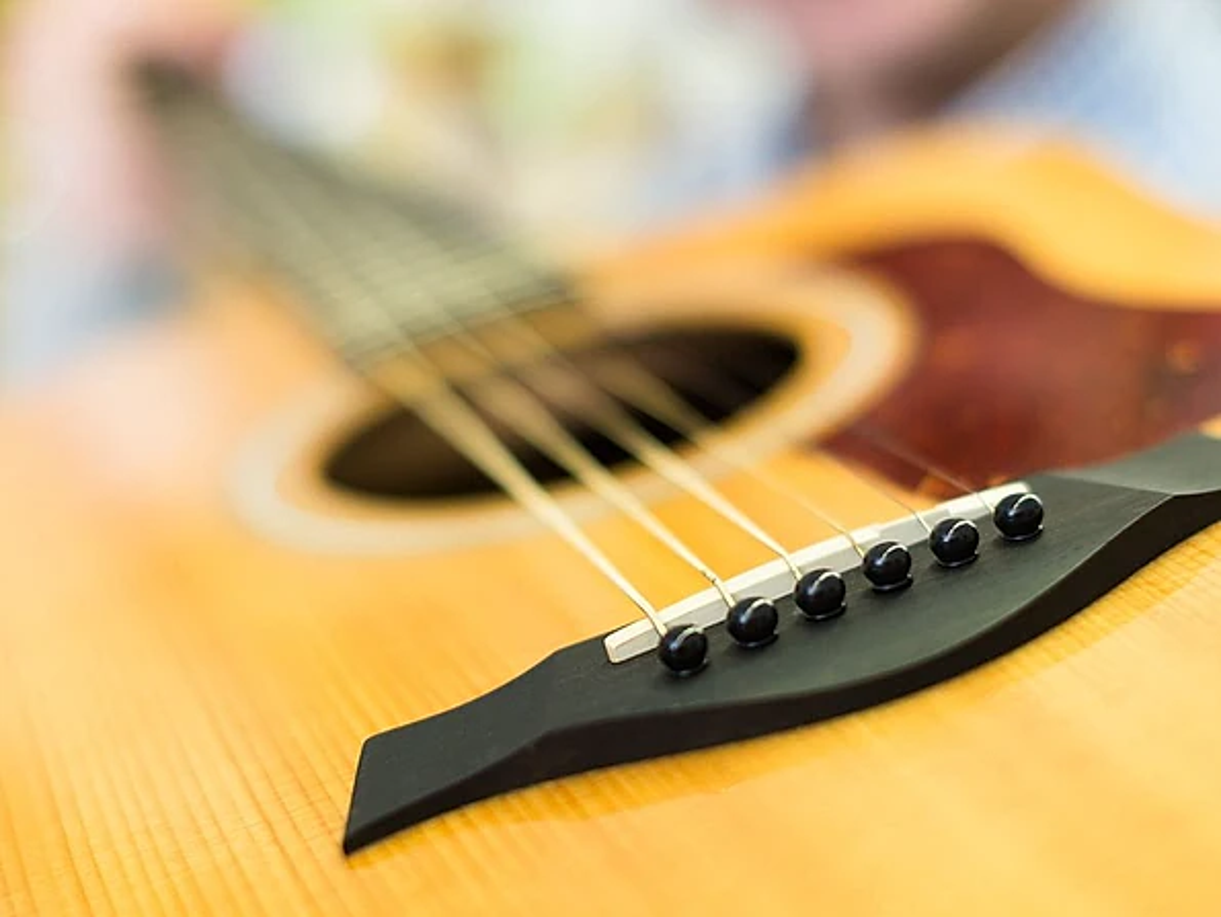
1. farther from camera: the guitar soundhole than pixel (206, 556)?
Yes
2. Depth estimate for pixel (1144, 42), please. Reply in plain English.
I'd say 19.9 inches.
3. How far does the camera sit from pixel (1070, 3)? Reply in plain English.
Somewhere near 20.5 inches.
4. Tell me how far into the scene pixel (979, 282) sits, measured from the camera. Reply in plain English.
Around 15.9 inches.
